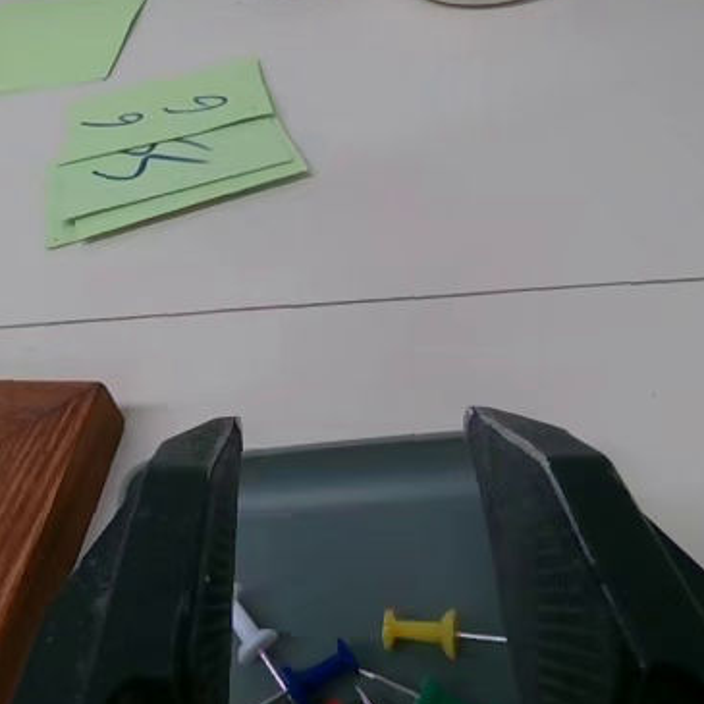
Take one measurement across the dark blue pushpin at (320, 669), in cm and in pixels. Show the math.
True size ≈ 1.3 cm
Edges: (288, 693), (348, 649)
Apparent size = √((348 - 288)² + (693 - 649)²) = 74 px
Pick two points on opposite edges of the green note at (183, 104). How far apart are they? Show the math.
True size ≈ 7.5 cm
Edges: (71, 131), (264, 86)
Apparent size = √((264 - 71)² + (131 - 86)²) = 198 px
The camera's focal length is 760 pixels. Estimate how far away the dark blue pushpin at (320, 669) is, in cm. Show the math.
Distance from the camera = focal length · true size / apparent size = 760 · 1.3 / 74 = 13.4 cm
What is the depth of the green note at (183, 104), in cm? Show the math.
Distance from the camera = focal length · true size / apparent size = 760 · 7.5 / 198 = 28.8 cm
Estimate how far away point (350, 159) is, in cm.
24.6
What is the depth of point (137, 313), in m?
0.211
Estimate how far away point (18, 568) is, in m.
0.146
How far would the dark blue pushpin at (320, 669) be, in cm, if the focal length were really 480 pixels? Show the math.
Distance from the camera = focal length · true size / apparent size = 480 · 1.3 / 74 = 8.4 cm
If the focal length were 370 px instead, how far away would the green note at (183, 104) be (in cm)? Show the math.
Distance from the camera = focal length · true size / apparent size = 370 · 7.5 / 198 = 14.0 cm
